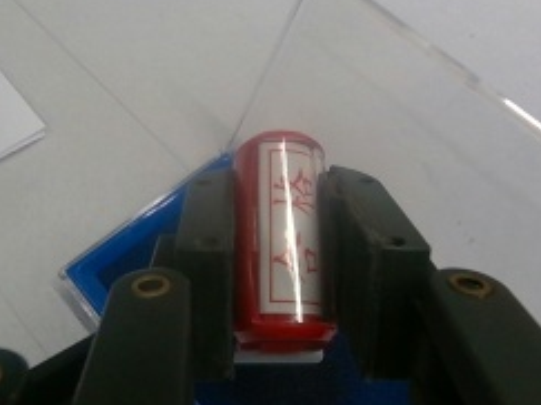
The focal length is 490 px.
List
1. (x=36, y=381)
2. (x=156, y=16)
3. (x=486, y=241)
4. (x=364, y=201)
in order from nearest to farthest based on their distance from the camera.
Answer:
1. (x=36, y=381)
2. (x=364, y=201)
3. (x=486, y=241)
4. (x=156, y=16)

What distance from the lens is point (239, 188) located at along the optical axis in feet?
0.336

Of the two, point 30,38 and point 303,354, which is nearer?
point 303,354

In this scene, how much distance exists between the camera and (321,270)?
0.303ft

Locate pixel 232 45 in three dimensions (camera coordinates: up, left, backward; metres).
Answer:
(0.084, 0.020, -0.254)

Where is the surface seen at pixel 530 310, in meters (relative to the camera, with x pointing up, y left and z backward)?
(-0.044, -0.108, -0.210)

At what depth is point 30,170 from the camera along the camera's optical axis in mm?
206

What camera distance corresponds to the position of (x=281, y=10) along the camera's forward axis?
10.66 inches

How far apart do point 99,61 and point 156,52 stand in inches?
1.17

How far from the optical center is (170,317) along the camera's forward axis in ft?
0.210

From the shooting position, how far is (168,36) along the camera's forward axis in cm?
25.1

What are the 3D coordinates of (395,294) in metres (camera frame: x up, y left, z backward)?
(-0.014, -0.019, -0.076)

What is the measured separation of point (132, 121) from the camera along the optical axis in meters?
0.225

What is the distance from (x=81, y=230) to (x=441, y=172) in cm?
16.6

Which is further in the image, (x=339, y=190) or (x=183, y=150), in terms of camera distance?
(x=183, y=150)

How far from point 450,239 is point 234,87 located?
12.4cm

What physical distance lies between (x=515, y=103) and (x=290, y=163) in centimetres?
20.6

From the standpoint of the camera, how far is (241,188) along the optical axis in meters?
0.102

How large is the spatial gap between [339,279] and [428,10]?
0.246 metres

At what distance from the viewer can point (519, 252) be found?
221 mm

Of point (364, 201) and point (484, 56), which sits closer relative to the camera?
point (364, 201)

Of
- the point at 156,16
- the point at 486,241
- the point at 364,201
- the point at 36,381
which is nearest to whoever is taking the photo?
the point at 36,381
